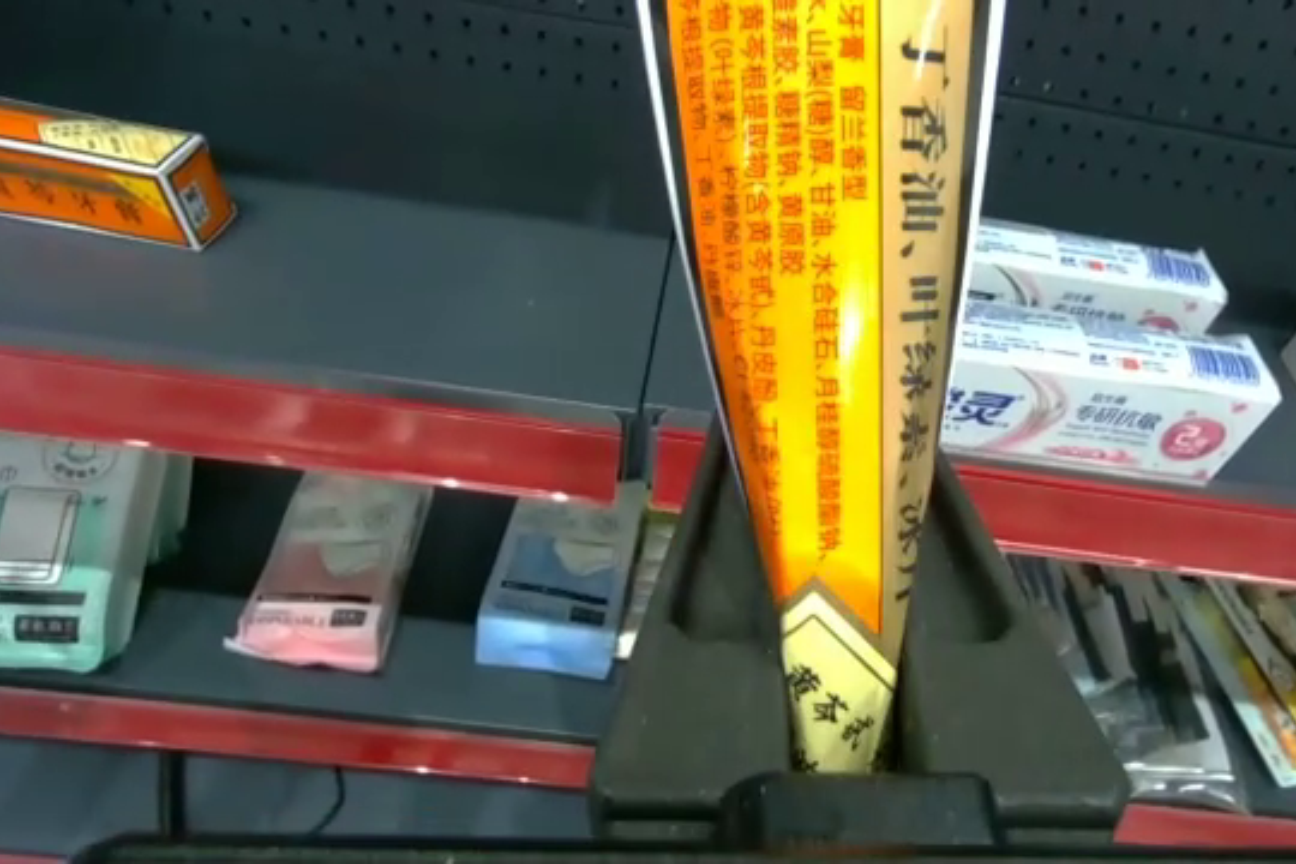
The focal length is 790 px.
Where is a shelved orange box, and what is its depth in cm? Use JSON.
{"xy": [90, 164], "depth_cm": 36.7}
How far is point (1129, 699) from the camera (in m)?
0.711
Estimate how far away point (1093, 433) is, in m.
0.356
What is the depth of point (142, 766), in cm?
97.3
